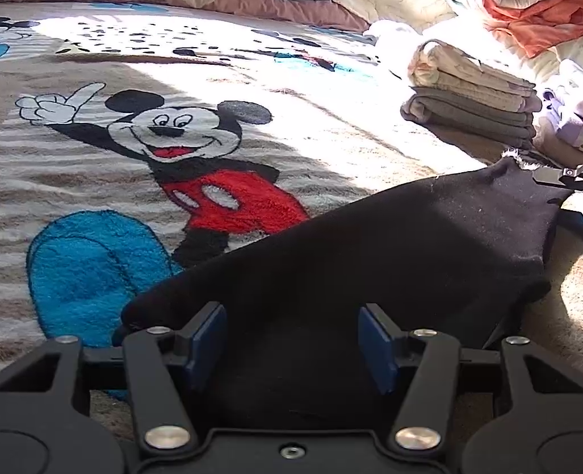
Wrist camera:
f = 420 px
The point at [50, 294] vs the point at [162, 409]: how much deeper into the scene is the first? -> 10.1 cm
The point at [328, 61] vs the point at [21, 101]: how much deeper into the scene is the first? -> 38.3 cm
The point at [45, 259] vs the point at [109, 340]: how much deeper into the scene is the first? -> 2.7 cm
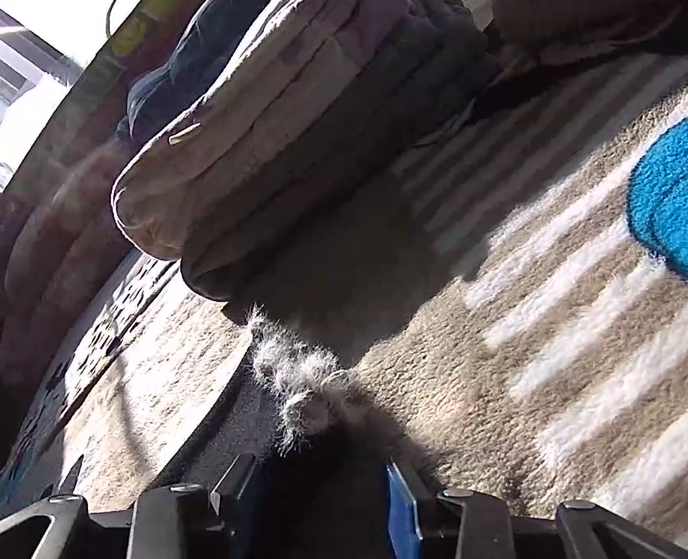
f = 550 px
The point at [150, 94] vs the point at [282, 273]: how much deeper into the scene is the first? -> 79.5 cm
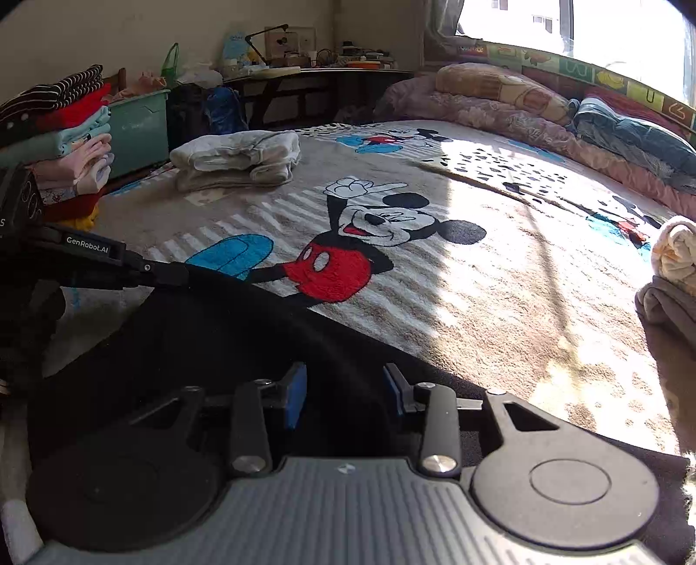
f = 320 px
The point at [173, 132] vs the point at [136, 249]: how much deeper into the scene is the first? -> 70.5 cm
